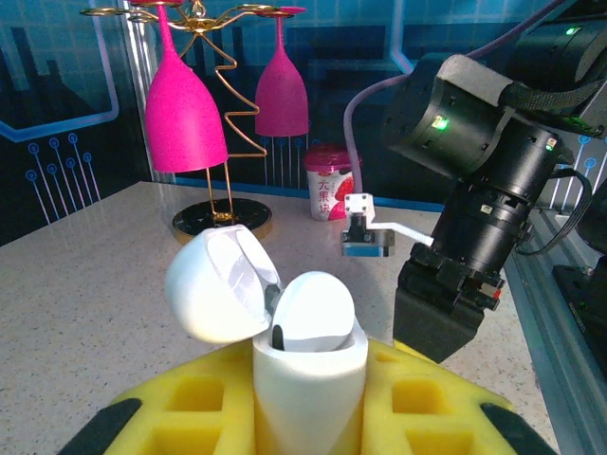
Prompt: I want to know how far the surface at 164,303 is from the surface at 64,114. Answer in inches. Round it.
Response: 17 in.

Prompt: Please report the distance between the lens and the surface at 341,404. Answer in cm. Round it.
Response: 6 cm.

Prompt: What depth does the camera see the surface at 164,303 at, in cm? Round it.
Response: 42 cm.

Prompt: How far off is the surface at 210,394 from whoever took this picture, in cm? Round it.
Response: 7 cm.

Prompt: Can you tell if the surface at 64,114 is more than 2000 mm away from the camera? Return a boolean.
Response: False

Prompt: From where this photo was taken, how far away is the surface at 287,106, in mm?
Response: 527 mm.

